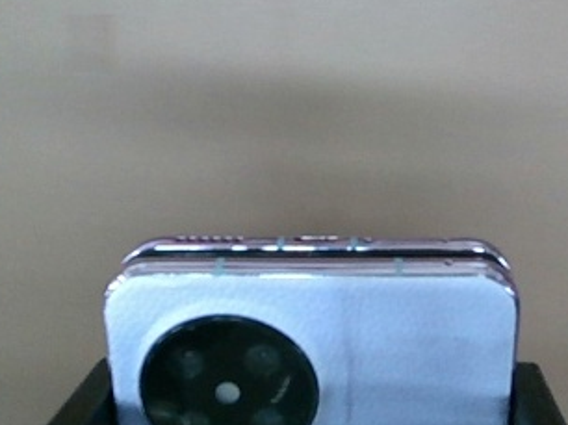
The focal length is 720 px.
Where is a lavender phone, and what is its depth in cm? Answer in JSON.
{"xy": [312, 403], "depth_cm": 13.0}
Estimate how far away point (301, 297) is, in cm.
12.7
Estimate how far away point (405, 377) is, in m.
0.131
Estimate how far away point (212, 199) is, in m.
0.379
